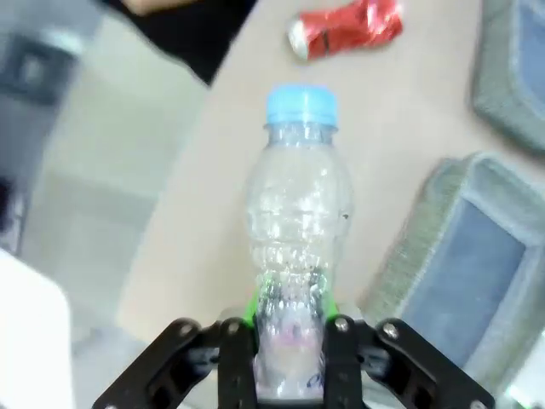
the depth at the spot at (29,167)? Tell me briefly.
129.7 cm or so.
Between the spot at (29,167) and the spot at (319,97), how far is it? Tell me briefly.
Looks like 181.9 cm.
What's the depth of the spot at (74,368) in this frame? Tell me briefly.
Depth: 134.2 cm.
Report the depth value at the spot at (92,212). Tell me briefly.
Approximately 128.2 cm.
